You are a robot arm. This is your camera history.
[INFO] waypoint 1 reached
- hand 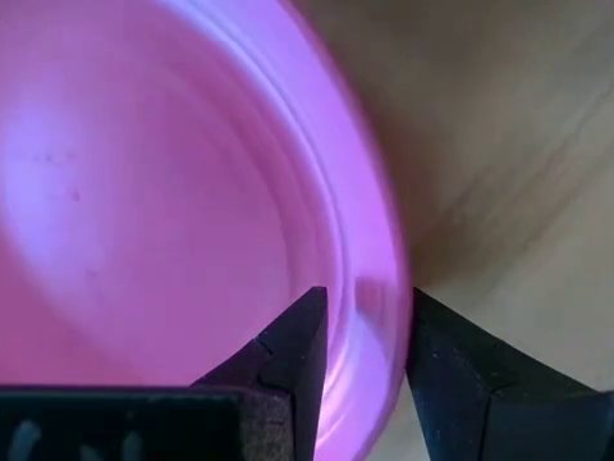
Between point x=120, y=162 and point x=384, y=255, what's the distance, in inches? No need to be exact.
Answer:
About 3 in
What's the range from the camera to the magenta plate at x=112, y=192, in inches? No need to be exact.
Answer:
About 5 in
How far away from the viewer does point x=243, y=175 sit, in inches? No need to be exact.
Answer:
About 4 in
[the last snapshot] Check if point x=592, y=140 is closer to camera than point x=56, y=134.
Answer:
Yes
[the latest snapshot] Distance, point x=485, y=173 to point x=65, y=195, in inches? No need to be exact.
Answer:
About 5 in
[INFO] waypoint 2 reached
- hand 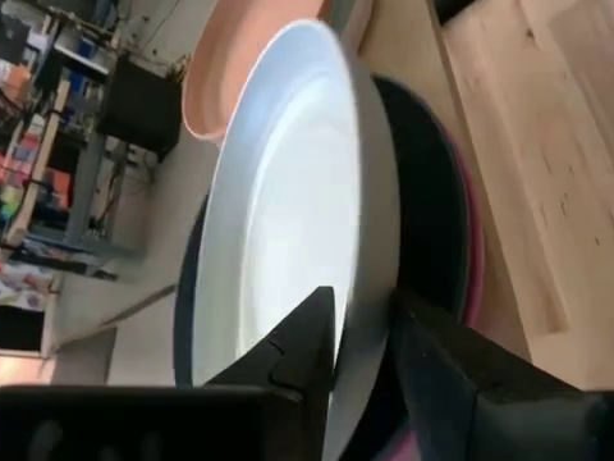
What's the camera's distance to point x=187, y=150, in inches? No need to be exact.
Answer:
About 130 in
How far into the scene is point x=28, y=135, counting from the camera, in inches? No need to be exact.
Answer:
About 132 in
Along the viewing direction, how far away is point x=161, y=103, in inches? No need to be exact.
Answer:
About 140 in
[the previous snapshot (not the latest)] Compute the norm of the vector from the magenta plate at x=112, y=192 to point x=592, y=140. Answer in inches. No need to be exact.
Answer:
About 5 in
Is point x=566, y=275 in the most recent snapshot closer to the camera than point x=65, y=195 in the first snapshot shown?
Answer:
No
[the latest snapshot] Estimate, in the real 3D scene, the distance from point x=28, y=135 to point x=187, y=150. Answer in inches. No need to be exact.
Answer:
About 49 in
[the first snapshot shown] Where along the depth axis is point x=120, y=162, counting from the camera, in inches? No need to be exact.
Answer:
About 5 in
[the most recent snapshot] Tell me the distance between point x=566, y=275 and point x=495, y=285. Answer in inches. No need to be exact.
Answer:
About 6 in
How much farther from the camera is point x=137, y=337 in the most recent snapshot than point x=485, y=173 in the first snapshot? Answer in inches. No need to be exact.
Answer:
111 in
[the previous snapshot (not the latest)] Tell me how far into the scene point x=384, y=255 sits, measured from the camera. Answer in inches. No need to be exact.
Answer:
About 4 in
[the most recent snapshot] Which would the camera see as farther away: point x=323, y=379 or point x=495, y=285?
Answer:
Point x=495, y=285
